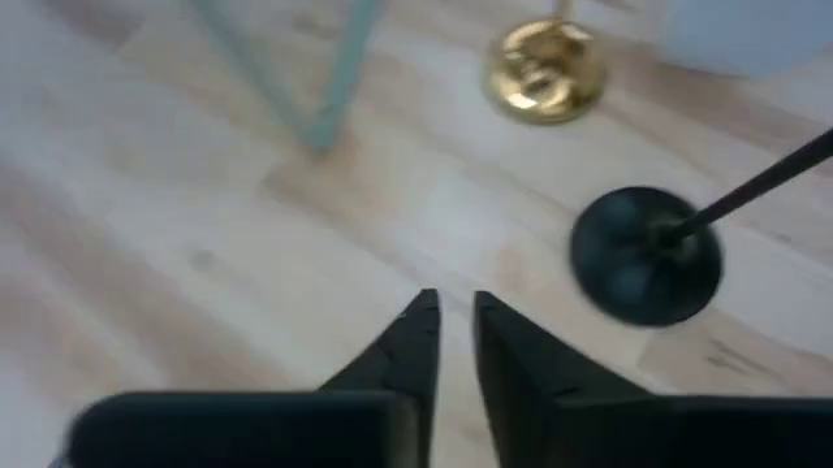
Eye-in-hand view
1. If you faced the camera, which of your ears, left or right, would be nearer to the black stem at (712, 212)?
left
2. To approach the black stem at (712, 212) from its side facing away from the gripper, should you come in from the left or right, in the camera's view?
right
